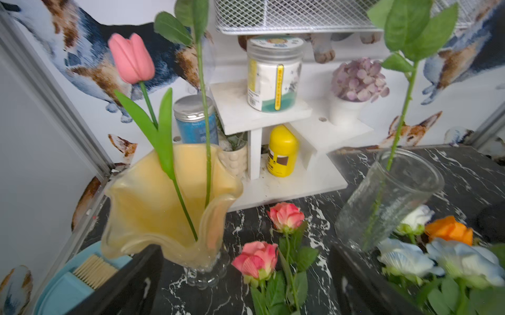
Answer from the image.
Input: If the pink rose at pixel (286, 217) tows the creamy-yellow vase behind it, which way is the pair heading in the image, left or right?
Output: Right
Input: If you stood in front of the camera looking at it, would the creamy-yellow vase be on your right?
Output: Yes
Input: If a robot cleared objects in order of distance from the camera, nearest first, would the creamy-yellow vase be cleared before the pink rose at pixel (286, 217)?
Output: Yes
